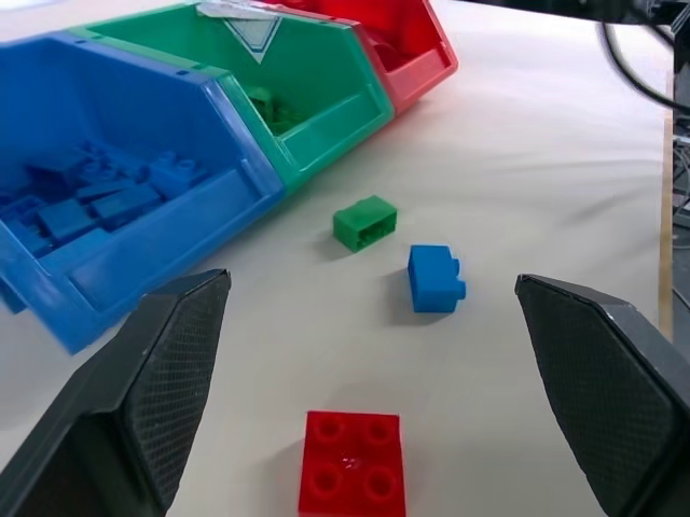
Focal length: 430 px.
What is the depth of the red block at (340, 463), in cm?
12.9
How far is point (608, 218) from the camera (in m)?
0.261
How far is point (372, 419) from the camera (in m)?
0.137
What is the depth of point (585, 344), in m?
0.076
